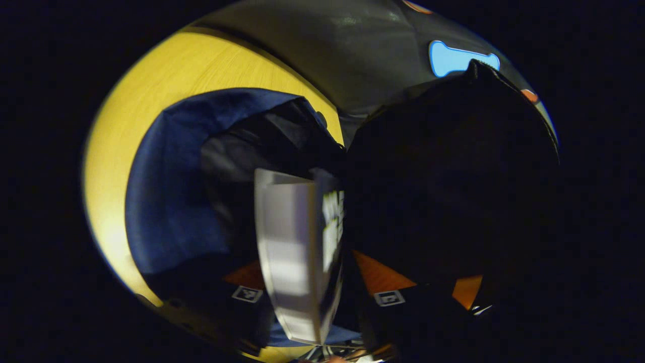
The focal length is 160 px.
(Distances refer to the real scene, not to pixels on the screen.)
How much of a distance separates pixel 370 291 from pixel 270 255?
5.5 cm

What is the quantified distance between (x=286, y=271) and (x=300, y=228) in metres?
0.03

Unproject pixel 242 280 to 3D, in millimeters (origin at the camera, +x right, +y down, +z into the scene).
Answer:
(-46, 62, 69)

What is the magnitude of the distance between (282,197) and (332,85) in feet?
1.28

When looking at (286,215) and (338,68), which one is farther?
(338,68)

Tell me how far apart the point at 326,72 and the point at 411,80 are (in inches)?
7.65

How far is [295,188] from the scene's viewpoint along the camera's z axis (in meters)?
0.06

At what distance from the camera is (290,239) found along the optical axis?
0.199 feet

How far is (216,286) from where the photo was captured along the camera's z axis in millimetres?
56

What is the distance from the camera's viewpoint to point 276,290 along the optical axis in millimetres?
60

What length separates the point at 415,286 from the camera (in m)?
0.06

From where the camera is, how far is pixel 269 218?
6.1 centimetres

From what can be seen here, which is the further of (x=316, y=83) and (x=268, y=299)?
(x=316, y=83)

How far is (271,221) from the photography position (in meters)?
0.06

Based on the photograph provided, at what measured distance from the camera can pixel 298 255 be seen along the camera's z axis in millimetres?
60

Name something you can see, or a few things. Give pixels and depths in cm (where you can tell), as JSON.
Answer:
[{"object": "yellow wooden table", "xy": [167, 80]}, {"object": "open schoolbag", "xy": [167, 201]}, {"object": "book", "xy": [295, 251], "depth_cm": 6.0}]

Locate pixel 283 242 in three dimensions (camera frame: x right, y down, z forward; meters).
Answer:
(-0.016, 0.027, 0.061)

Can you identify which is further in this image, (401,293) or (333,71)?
(333,71)
